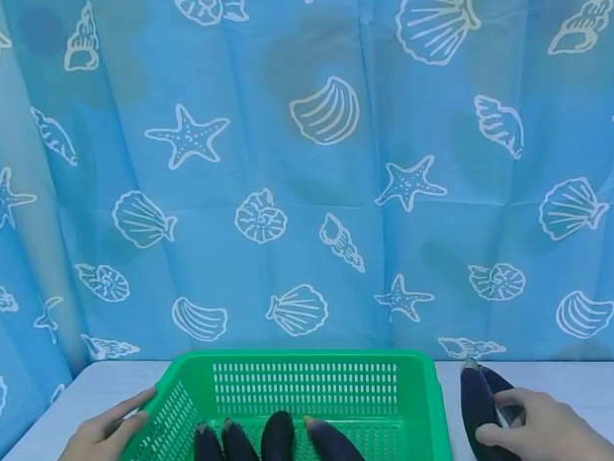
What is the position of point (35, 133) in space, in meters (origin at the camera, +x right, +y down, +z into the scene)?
(-0.369, -0.148, 0.719)

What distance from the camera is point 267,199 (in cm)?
70.6

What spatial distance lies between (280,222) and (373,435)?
1.120 ft

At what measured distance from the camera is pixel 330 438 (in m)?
0.613

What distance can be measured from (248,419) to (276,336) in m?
0.143

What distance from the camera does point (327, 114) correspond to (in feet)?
2.039

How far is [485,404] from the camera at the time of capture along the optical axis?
51.8 centimetres

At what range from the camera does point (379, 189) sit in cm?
64.7

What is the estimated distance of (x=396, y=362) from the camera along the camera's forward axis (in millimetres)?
654

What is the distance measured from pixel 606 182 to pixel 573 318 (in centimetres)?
23.7

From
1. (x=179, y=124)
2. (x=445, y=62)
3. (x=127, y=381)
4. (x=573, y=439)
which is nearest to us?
(x=573, y=439)

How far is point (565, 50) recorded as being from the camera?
54.9 centimetres

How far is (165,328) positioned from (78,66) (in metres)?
0.440

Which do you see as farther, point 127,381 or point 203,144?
point 127,381

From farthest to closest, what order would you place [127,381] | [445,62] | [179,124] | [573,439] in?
[127,381], [179,124], [445,62], [573,439]

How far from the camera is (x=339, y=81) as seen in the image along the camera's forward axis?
598 millimetres

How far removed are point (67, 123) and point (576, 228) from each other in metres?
0.713

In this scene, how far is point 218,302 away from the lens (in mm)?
777

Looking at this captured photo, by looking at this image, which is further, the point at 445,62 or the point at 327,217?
the point at 327,217

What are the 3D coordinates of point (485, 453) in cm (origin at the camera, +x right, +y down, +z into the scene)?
(17.4, 24.2, 46.8)

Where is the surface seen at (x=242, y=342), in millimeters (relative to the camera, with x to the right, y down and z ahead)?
(-101, 197, 807)

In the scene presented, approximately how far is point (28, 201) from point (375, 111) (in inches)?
20.55

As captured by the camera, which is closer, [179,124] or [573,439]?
[573,439]
